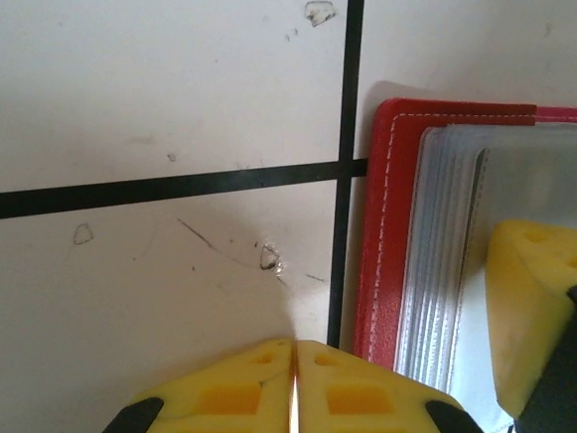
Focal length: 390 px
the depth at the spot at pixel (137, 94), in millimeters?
Roughly 61 millimeters from the viewpoint.
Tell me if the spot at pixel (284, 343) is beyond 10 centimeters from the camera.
no
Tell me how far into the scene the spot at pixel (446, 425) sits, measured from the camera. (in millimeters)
Approximately 58 millimeters.
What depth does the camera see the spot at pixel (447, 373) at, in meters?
Close to 0.106 meters.
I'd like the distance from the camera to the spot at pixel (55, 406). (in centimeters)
I'd say 7.0 centimeters.
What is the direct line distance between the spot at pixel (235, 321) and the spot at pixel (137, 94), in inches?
Straight line: 1.9 inches.
